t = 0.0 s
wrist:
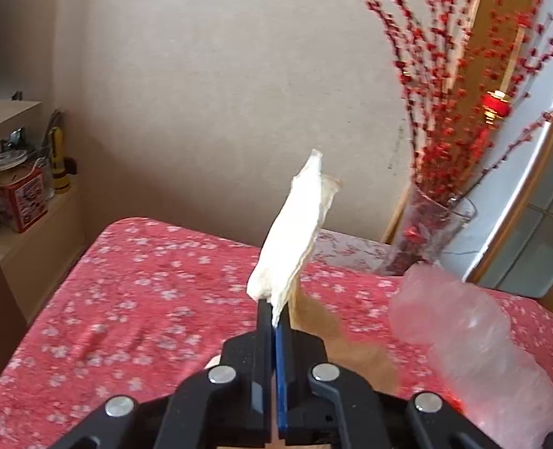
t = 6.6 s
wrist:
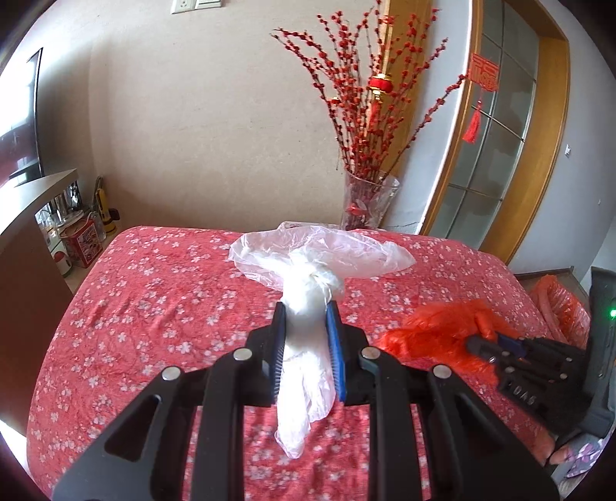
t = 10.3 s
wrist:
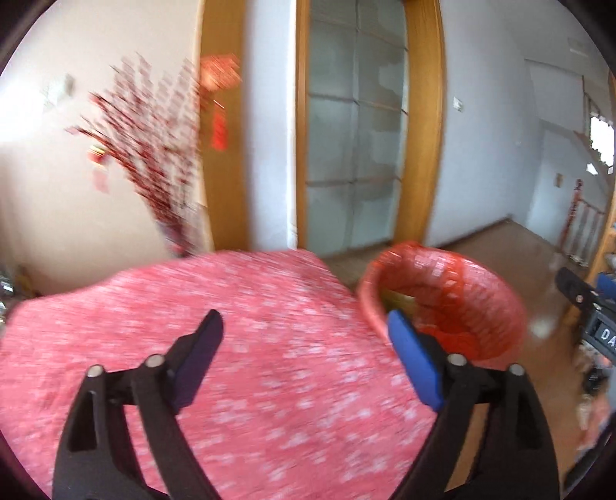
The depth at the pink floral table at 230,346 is 9in.
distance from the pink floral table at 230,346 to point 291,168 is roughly 31in
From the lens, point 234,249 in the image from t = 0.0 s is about 13in away.
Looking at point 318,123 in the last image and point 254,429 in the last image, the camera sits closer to point 254,429 in the last image.
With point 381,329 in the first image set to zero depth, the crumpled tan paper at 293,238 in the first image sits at -7in.
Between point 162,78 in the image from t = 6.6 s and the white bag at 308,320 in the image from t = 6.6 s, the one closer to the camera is the white bag at 308,320 in the image from t = 6.6 s.
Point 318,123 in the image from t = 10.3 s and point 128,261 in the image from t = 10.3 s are 45in apart.
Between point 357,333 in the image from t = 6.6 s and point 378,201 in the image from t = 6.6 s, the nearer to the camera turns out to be point 357,333 in the image from t = 6.6 s.
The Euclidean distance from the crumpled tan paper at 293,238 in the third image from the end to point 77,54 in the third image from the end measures 35in.
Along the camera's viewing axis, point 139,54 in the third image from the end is 27in out.
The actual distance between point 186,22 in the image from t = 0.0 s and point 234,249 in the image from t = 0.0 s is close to 24in.
